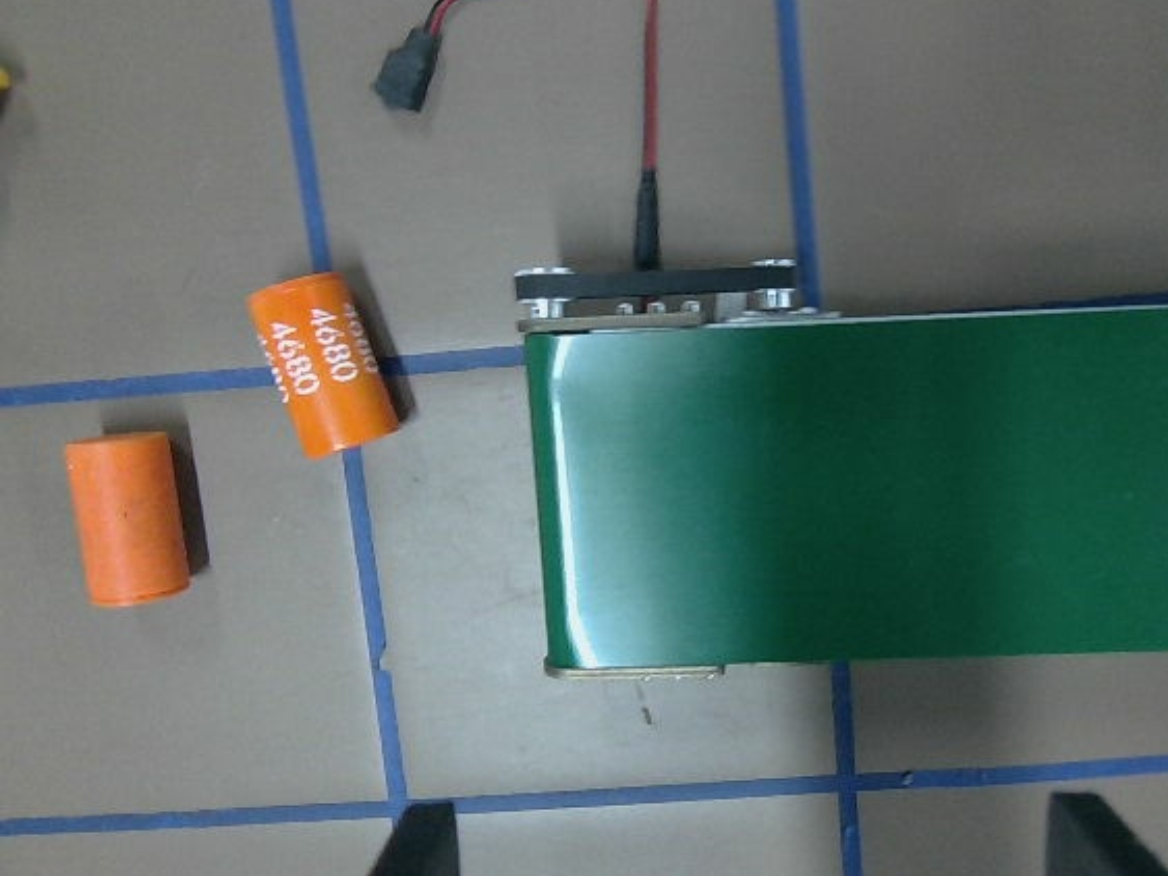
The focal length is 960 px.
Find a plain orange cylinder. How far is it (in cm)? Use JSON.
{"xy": [121, 476], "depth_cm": 46.2}
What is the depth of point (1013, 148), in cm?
45.8
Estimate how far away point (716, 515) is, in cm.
41.4
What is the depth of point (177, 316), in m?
0.488
